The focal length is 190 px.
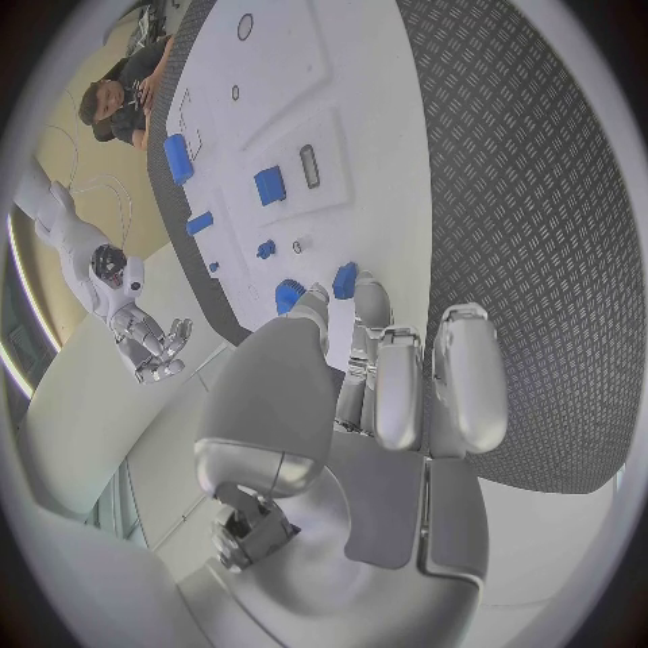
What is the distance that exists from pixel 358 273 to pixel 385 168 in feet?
0.212

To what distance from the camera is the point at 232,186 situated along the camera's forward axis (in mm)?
163

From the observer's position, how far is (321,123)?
0.086m

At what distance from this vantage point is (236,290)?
0.293 metres

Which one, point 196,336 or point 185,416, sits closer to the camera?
point 185,416

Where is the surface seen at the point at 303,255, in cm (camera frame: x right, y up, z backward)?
(-2.2, 5.4, -16.5)

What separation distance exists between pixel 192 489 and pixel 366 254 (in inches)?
47.20

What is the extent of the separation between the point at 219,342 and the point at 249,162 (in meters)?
1.631

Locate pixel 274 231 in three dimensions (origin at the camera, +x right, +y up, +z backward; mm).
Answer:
(-52, 77, -166)

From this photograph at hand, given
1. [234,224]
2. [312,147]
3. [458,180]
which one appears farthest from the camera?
[234,224]

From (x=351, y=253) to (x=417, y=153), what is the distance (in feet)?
0.242

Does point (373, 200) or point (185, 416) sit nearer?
point (373, 200)

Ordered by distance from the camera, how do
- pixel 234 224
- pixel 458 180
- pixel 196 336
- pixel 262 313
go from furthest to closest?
pixel 196 336 → pixel 262 313 → pixel 234 224 → pixel 458 180

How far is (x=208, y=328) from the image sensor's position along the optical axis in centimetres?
137.4

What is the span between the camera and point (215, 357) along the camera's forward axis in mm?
1430

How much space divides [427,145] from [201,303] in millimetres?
651

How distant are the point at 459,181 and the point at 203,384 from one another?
154.4 cm

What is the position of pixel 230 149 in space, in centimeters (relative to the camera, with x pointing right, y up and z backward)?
(-9.8, 14.6, -13.5)

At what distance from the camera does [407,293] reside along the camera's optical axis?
12.4 cm

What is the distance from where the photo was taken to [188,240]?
344mm

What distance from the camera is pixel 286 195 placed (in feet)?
0.423

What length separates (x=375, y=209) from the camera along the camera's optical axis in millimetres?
105

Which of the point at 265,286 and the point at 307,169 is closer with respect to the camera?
the point at 307,169
